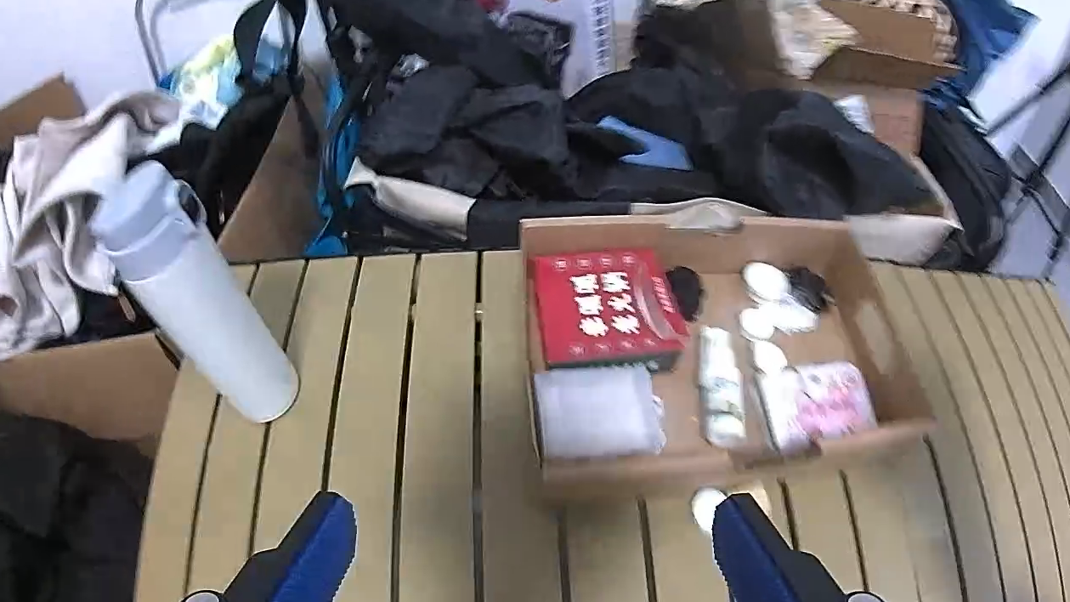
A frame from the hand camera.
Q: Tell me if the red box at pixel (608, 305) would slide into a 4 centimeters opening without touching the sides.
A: no
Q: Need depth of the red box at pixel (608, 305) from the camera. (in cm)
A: 40.3 centimeters
